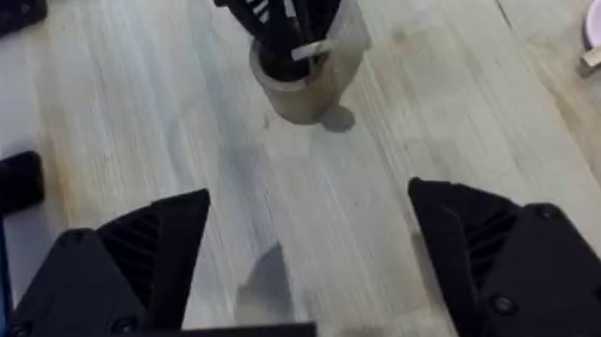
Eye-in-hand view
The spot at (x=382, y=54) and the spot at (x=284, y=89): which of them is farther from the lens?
spot at (x=382, y=54)

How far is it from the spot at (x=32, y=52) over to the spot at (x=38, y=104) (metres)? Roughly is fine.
0.05

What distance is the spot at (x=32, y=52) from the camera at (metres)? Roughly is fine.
0.41

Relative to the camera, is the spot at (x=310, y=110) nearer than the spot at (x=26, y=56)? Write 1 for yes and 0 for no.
1

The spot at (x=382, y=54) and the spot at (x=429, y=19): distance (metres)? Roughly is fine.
0.05

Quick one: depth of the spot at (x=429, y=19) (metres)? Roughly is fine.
0.35

